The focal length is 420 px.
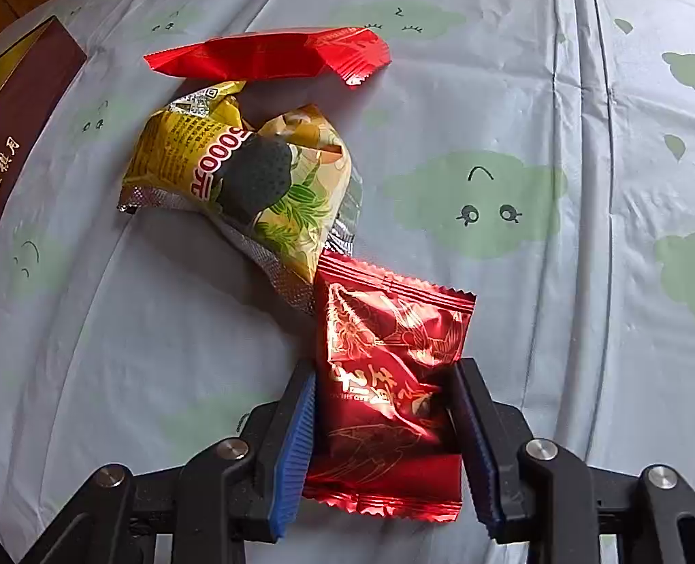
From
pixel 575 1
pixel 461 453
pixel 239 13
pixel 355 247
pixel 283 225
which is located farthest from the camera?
pixel 239 13

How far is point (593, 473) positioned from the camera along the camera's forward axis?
0.07 metres

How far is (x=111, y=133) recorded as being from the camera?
0.21 m

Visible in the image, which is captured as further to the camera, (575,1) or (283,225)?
(575,1)

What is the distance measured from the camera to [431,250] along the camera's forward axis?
14.0 cm

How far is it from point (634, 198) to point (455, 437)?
0.11 m

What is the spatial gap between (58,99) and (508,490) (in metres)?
0.38

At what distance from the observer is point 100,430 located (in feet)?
0.46

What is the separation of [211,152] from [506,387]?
0.12 m

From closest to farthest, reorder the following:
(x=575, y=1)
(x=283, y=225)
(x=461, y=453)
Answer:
(x=461, y=453)
(x=283, y=225)
(x=575, y=1)

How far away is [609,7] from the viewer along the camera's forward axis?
167 millimetres

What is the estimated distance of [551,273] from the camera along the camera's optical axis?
0.419 ft

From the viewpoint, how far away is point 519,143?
148 mm

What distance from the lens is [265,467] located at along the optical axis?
76 mm

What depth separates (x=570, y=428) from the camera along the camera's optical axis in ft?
0.35

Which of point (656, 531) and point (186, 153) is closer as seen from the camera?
point (656, 531)

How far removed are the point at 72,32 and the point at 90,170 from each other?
0.28 meters

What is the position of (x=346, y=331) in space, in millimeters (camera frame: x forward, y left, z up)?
(117, 0, -14)

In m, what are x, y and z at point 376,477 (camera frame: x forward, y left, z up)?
(0.106, -0.007, -0.054)

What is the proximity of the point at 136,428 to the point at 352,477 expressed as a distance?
0.09 meters

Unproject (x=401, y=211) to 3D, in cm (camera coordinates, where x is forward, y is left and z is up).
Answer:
(14.8, -1.9, 2.5)

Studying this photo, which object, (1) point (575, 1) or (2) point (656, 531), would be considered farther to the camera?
(1) point (575, 1)

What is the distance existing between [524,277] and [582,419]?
0.05m
